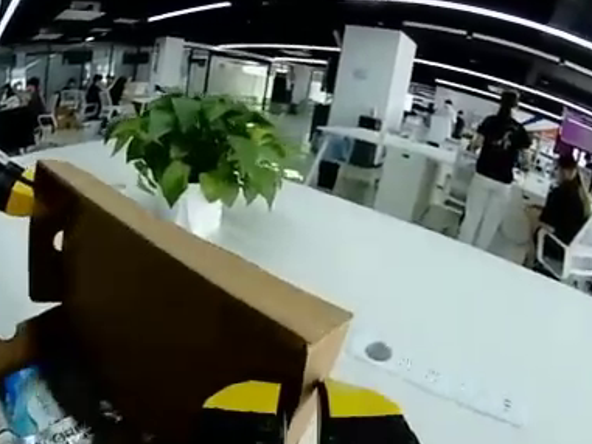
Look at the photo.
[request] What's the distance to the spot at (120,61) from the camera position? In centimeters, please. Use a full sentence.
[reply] Relative to the camera, the spot at (120,61) sits at a depth of 550.2 cm.
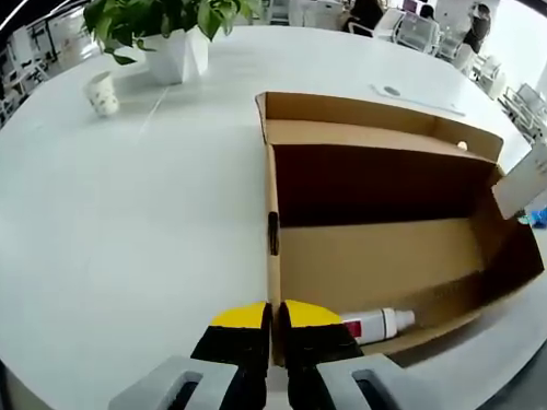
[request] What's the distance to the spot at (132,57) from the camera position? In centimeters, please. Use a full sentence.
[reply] Relative to the camera, the spot at (132,57) sits at a depth of 59.2 cm.
